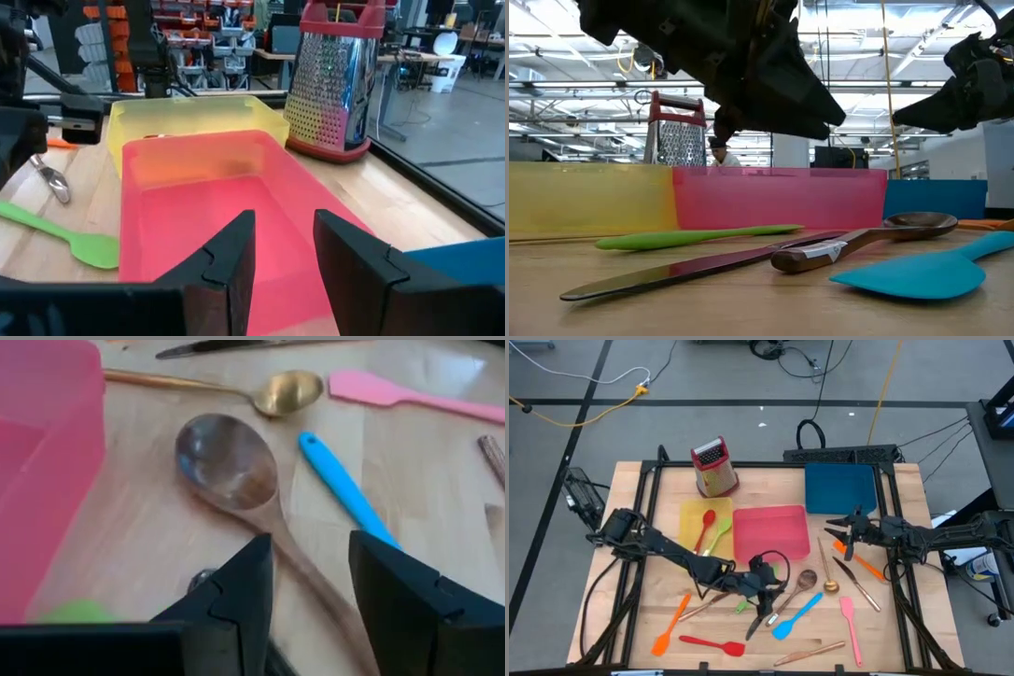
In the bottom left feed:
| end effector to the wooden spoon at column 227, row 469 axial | 10.5 cm |
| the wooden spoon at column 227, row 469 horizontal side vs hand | left |
